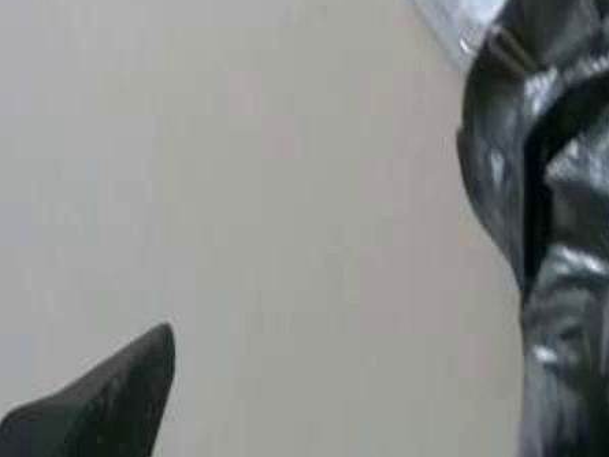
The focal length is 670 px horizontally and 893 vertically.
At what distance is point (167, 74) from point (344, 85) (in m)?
0.13

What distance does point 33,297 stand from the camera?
0.56m

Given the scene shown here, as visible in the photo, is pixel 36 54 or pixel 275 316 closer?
pixel 275 316

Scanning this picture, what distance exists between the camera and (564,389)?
0.13 m

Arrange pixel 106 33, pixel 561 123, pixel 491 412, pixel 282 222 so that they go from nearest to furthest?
1. pixel 561 123
2. pixel 491 412
3. pixel 282 222
4. pixel 106 33

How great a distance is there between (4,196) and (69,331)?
14.8 cm

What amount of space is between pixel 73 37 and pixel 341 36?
0.858ft

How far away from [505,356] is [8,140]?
1.618 feet

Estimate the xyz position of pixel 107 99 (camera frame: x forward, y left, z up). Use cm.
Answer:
(40.4, 11.1, 5.5)

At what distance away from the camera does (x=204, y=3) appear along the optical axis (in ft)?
1.00

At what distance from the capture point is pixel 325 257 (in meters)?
0.25

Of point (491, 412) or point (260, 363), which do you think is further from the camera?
point (260, 363)

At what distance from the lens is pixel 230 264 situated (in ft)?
0.98

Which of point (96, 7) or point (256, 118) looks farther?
point (96, 7)

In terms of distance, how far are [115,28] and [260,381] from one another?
182mm

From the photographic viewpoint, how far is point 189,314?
1.104 ft

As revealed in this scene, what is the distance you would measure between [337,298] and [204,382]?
0.11 meters

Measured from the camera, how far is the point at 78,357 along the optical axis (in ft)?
1.59

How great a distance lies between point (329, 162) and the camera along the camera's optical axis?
241mm

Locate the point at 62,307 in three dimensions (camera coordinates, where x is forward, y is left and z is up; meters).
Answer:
(0.505, 0.172, -0.043)

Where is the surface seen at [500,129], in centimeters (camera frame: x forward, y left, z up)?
(15.0, -4.5, 1.7)

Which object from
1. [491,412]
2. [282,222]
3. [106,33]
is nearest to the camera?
[491,412]

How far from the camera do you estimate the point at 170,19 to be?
33.1cm
